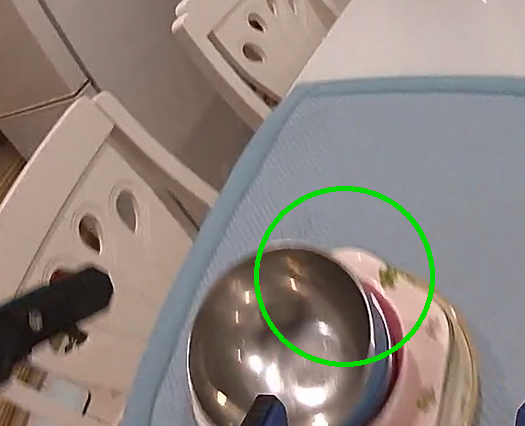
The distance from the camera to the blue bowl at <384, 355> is 229 millimeters.
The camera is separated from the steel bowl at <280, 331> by 254 millimeters.
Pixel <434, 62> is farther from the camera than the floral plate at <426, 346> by 262 millimeters.
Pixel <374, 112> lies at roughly 487 millimeters from the camera.
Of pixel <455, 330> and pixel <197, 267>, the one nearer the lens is pixel <455, 330>.
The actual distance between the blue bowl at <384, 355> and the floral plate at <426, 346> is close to 61 millimeters.
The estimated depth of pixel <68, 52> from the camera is 954 millimeters.
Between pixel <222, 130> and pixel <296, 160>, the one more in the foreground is pixel <296, 160>.
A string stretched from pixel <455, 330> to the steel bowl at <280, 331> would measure 109 millimeters.
